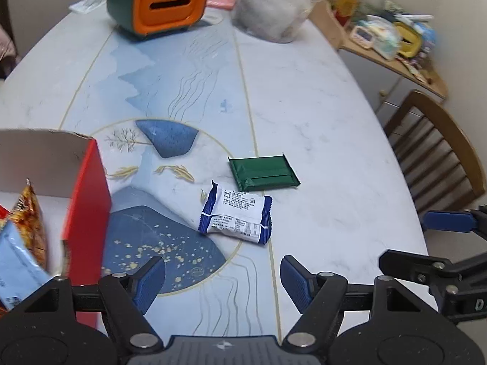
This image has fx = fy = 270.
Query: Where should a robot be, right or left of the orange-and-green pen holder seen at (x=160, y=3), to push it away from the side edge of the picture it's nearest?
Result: Left.
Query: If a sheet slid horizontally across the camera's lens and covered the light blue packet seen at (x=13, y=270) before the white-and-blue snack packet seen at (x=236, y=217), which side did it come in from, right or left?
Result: Left.
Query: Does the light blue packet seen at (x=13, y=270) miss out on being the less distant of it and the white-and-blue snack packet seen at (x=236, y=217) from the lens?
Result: No.
